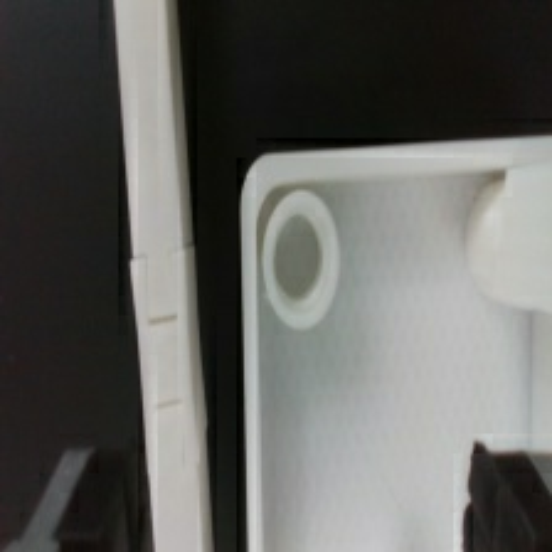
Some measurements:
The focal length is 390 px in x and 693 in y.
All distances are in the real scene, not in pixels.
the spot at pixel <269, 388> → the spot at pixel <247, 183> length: 6.3 centimetres
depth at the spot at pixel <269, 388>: 19.5 centimetres
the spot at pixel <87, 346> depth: 19.0 centimetres
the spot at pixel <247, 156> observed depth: 19.0 centimetres
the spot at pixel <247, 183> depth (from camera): 16.4 centimetres
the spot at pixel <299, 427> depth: 19.6 centimetres
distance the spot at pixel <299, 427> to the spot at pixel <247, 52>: 10.7 centimetres
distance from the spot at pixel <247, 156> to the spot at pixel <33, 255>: 10.5 centimetres
